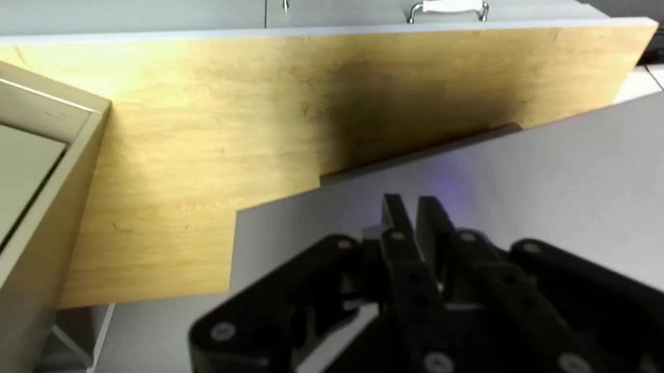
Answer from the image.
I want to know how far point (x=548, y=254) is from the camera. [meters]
0.118 meters

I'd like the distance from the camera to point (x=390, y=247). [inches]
4.8 inches

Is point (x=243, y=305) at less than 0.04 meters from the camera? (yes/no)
no

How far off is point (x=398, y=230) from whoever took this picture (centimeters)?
13.4 centimeters

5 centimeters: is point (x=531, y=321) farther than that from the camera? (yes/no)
yes

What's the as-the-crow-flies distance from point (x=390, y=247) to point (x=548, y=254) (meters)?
0.049 meters

